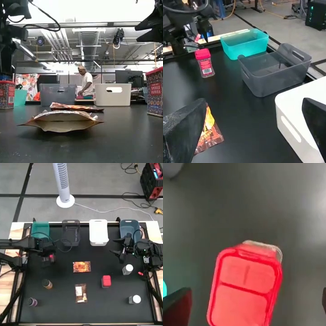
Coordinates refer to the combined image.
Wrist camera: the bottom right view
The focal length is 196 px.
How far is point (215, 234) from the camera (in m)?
0.223
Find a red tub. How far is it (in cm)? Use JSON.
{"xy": [245, 293], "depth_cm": 13.7}
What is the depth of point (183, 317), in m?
0.093
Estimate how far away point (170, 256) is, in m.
0.240
